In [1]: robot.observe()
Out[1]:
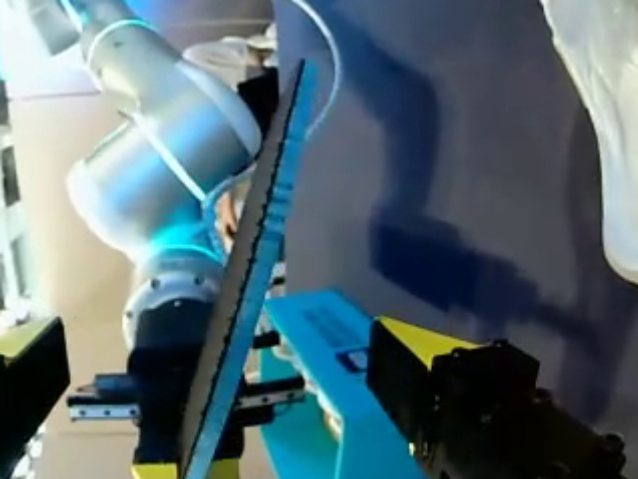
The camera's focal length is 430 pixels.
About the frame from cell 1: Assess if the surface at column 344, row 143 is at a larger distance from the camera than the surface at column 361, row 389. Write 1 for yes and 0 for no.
1
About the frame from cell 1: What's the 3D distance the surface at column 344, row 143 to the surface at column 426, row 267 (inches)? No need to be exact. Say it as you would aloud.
eleven inches
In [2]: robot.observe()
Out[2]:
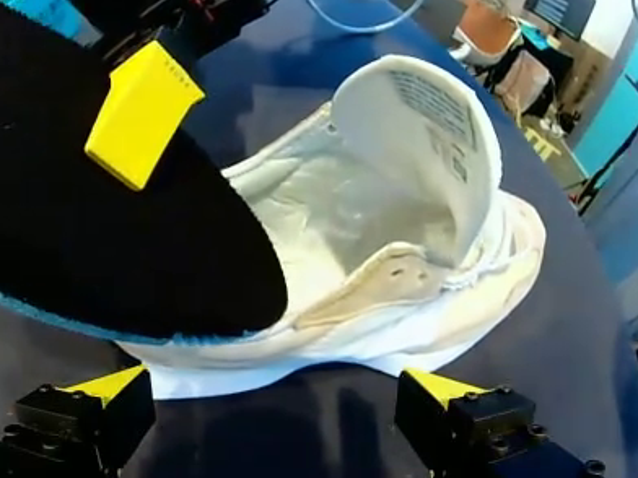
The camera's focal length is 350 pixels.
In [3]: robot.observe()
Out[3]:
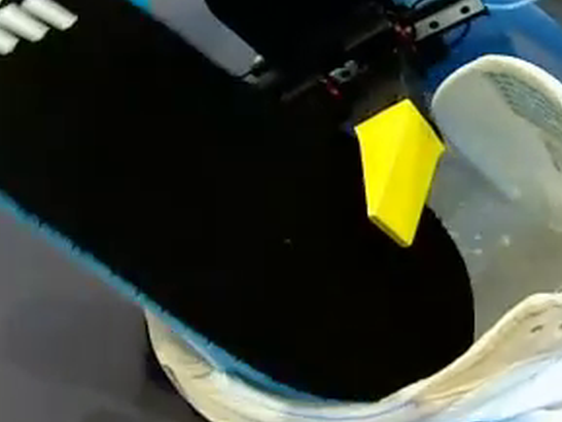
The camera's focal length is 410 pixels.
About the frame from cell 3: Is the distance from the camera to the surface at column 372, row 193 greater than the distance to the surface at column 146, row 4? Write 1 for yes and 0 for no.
0
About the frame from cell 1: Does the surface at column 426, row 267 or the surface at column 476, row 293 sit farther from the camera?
the surface at column 426, row 267
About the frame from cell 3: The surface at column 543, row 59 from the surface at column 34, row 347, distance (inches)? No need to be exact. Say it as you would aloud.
twenty-three inches
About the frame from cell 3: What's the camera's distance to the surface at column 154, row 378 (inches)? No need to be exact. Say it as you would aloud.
eight inches
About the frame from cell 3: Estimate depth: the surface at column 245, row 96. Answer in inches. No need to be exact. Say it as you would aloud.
four inches
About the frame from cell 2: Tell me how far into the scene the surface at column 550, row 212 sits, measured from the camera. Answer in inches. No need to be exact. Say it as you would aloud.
twelve inches
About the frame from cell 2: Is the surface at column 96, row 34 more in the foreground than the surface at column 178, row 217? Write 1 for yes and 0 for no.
0
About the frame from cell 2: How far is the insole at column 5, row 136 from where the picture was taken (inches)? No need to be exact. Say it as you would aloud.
two inches
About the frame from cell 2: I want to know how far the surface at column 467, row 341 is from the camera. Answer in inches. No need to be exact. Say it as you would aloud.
seven inches
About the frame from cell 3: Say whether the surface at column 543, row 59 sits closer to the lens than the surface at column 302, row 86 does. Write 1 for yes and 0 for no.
0
